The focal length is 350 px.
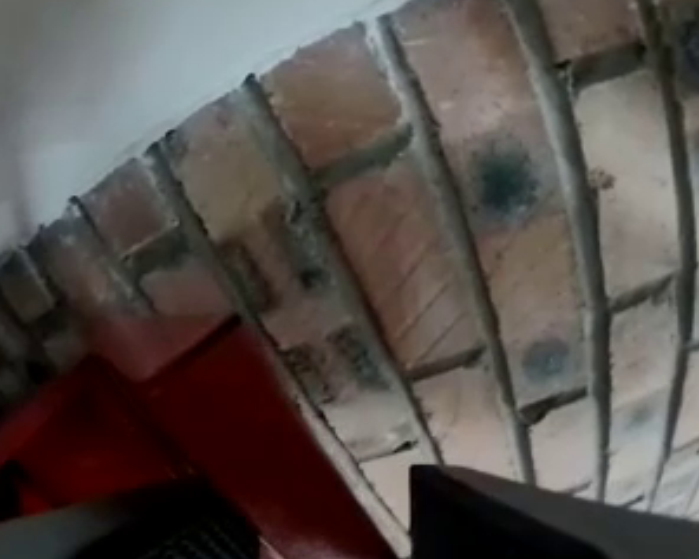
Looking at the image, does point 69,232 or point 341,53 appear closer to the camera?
point 341,53

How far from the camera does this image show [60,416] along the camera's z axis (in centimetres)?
20.2

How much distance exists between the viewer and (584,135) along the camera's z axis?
0.475 ft

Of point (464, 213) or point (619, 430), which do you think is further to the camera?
point (619, 430)

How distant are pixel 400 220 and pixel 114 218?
153 millimetres

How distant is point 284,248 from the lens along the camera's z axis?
0.578 feet

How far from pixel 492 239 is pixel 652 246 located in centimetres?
9.6

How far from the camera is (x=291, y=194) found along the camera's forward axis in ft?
0.54

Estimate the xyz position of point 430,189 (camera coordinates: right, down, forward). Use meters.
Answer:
(0.037, -0.041, 0.160)

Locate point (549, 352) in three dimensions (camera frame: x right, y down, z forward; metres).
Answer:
(0.117, 0.042, 0.192)

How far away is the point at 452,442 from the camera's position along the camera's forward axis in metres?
0.23

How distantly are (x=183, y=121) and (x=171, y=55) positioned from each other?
0.03 metres

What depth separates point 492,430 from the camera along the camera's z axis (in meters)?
0.22

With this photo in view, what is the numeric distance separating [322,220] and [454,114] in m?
0.08

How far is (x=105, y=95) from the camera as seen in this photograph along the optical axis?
0.14 meters

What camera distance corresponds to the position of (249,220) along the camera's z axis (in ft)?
0.56

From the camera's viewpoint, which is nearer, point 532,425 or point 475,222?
point 475,222
